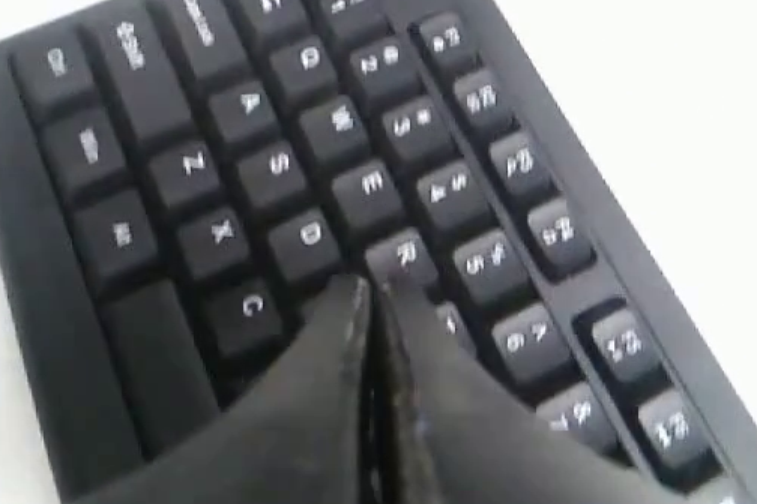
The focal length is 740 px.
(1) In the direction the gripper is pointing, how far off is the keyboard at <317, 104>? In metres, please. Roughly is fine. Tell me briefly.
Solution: Along the tool axis, the keyboard at <317, 104> sits beyond the tool tip by 0.08m.
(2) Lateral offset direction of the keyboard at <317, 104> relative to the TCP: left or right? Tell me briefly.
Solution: For alignment with the keyboard at <317, 104>, the direction of travel is left.
